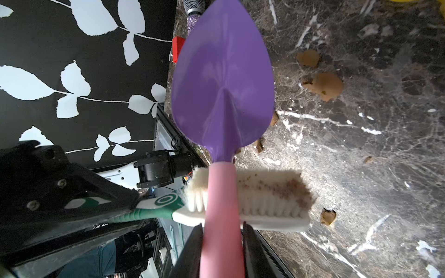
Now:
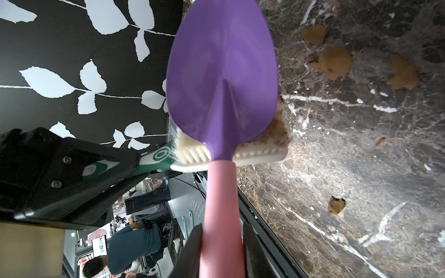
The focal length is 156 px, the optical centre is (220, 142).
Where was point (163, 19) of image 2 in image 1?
[155, 23]
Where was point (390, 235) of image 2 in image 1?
[375, 244]
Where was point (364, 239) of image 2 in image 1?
[352, 248]
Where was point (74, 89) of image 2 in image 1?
[53, 91]
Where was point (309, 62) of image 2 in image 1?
[304, 83]
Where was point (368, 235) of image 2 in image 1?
[356, 244]
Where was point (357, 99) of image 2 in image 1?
[347, 120]
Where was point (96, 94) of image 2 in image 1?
[78, 98]
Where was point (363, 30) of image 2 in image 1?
[352, 59]
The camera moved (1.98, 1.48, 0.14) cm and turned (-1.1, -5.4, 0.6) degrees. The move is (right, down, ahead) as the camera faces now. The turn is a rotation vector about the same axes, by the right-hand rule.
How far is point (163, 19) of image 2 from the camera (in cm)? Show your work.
Same point in image 1: (155, 23)
Lens distortion: small, but non-square pixels can throw off triangulation
Depth by eye ≈ 51.1 cm
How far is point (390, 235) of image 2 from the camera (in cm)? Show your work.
Same point in image 1: (375, 244)
Lens distortion: small, but non-square pixels can throw off triangulation
Depth by eye ≈ 16.7 cm
